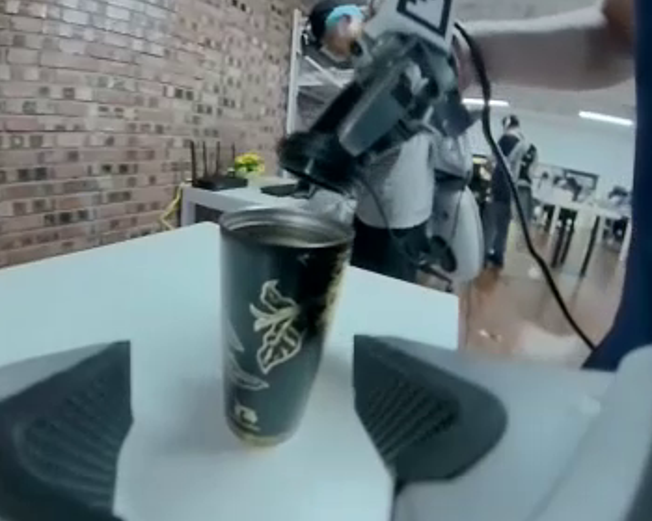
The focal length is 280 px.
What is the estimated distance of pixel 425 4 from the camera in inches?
7.58

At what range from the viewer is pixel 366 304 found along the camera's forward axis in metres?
0.515

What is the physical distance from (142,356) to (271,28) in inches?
80.81

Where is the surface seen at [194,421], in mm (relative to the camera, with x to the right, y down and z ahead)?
(-110, 156, 232)

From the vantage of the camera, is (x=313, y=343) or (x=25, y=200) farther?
(x=25, y=200)

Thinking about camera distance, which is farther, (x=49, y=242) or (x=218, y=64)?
(x=218, y=64)

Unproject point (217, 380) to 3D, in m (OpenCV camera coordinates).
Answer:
(-0.109, 0.134, 0.284)

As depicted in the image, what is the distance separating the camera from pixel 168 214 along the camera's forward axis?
4.092ft

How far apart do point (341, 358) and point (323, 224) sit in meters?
0.203

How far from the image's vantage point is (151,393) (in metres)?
0.236

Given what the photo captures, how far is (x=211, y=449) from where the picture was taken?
215mm

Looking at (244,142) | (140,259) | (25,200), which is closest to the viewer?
(140,259)

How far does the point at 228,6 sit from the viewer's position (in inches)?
43.63

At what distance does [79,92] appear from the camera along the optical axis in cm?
64.3

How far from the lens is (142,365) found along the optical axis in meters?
0.258

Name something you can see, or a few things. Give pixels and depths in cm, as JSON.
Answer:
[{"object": "cup", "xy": [280, 324], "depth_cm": 18.9}]

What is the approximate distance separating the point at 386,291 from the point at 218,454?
16.77 inches

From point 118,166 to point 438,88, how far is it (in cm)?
120.4
